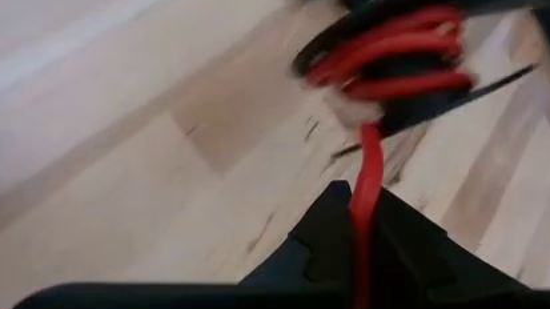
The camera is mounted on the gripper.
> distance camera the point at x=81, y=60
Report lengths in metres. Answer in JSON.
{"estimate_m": 0.191}
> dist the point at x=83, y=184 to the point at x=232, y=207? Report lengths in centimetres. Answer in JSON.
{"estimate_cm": 6.9}
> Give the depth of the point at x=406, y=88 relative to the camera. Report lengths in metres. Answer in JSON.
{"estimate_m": 0.124}
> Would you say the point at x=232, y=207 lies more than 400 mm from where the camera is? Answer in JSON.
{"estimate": false}
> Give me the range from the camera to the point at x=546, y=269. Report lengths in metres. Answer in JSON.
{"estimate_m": 0.369}
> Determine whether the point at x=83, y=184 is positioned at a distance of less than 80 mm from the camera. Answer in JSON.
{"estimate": false}
